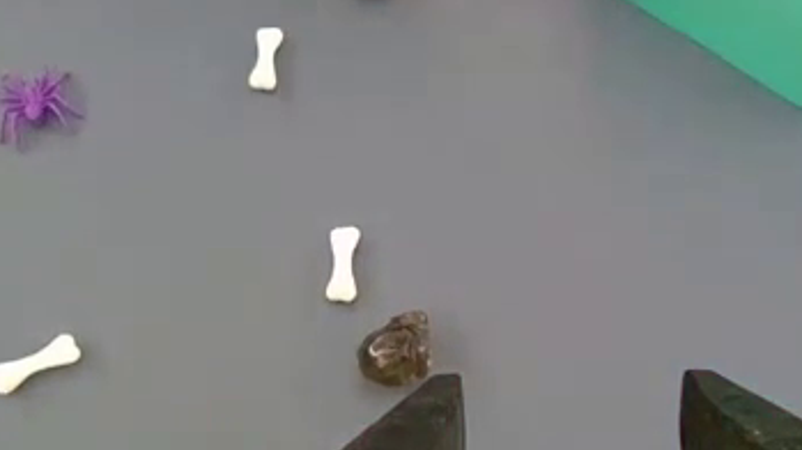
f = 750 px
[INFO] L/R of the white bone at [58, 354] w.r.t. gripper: left
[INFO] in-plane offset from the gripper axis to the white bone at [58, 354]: left: 0.142 m; down: 0.039 m
